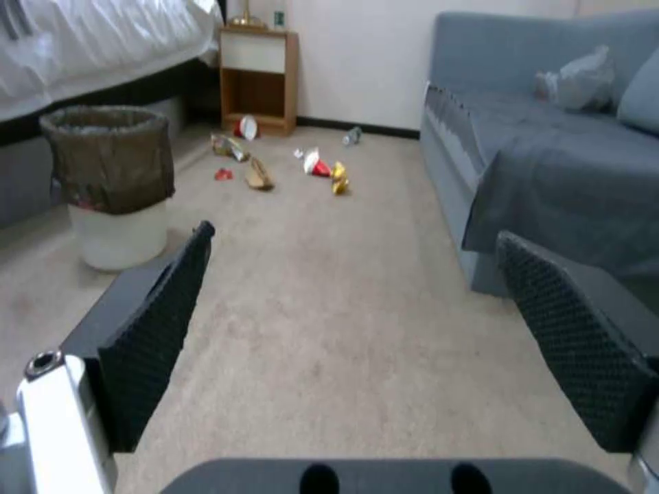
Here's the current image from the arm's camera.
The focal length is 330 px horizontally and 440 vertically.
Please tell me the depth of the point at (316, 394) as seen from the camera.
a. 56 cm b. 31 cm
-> a
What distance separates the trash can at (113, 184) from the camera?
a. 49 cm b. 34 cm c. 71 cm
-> c
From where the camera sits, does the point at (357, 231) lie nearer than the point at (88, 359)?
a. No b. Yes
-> a
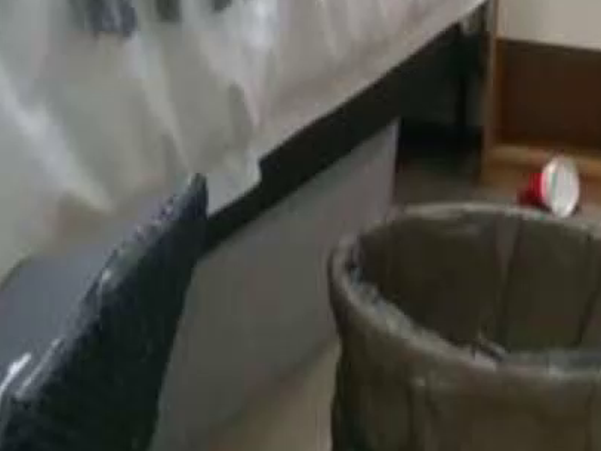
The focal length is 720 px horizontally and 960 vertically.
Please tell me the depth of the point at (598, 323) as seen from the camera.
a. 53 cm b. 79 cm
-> a
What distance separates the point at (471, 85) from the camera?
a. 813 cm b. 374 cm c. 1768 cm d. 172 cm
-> d
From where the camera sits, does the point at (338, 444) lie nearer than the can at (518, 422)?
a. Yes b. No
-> b
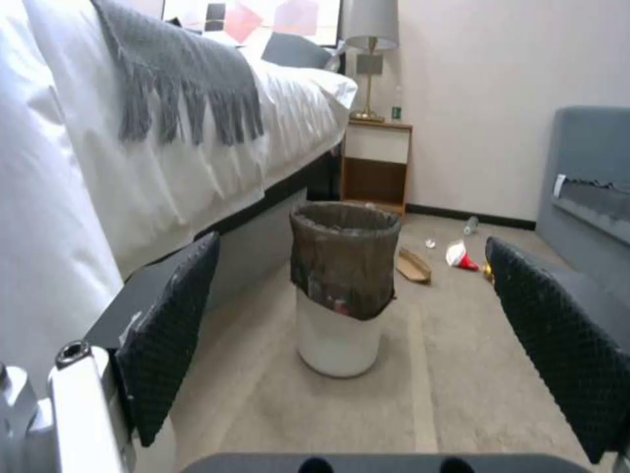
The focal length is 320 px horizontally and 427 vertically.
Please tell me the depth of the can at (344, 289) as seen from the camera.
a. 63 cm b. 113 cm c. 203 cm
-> a
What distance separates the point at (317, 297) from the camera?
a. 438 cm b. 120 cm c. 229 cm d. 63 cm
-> d
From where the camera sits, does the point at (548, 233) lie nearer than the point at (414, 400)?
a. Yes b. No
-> b
